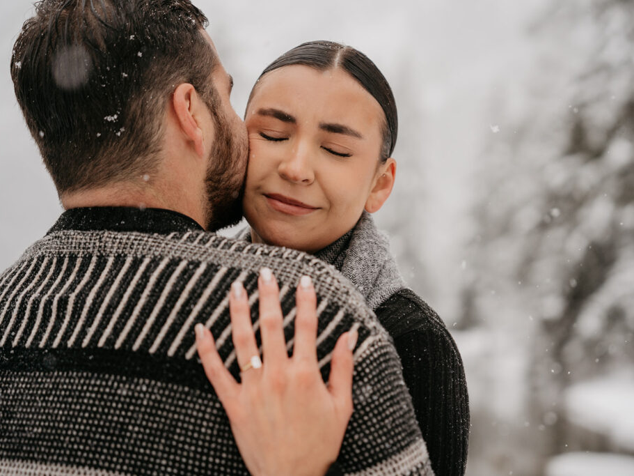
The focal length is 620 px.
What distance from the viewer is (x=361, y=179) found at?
2610 millimetres

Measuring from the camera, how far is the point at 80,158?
5.69 ft

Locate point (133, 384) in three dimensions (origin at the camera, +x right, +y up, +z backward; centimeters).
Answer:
(-42, -34, -143)

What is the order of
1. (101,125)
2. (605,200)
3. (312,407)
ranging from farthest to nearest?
1. (605,200)
2. (101,125)
3. (312,407)

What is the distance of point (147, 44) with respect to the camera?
1796 mm

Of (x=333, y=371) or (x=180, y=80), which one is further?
(x=180, y=80)

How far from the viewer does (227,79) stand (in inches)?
86.2

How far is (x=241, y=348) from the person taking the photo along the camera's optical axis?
143cm

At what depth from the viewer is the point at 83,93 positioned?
1.72 metres

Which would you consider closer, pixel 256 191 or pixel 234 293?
pixel 234 293

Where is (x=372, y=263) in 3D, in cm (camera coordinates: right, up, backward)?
(23, -11, -252)

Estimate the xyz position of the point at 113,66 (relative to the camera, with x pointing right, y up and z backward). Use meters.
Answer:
(-0.57, 0.48, -1.73)

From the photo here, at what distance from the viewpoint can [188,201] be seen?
72.9 inches

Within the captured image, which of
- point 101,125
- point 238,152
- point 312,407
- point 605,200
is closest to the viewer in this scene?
point 312,407

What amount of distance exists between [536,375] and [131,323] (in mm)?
13556

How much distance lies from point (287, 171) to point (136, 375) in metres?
1.18

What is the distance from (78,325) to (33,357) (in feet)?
0.47

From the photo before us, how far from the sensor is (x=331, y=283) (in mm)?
1515

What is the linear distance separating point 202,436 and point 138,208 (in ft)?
2.01

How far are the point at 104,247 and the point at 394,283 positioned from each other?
123 centimetres

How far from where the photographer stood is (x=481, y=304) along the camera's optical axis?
16.9m

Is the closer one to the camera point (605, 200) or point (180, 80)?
point (180, 80)

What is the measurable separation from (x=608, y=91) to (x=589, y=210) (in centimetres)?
241
